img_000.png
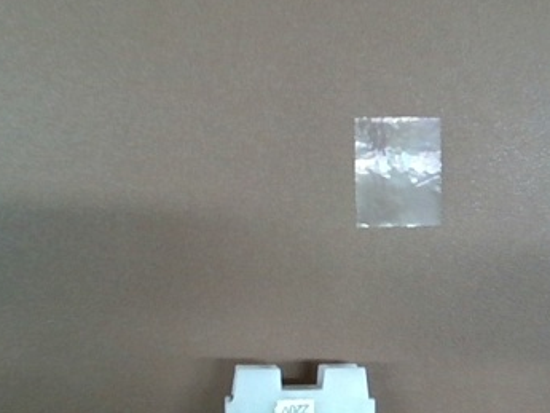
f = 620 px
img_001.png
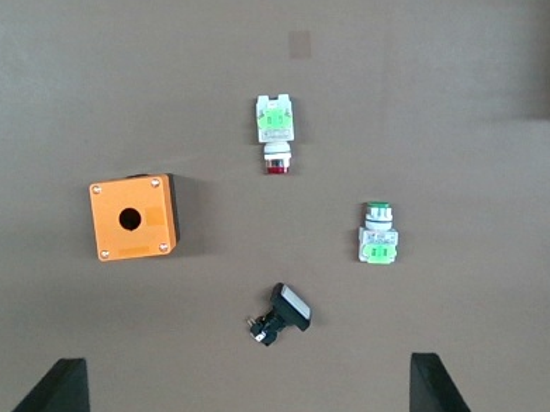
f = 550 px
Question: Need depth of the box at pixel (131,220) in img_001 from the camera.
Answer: 0.542 m.

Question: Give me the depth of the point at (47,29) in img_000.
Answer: 0.163 m.

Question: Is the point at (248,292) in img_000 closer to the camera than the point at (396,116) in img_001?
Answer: Yep.

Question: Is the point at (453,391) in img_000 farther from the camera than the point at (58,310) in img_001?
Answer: Nope.

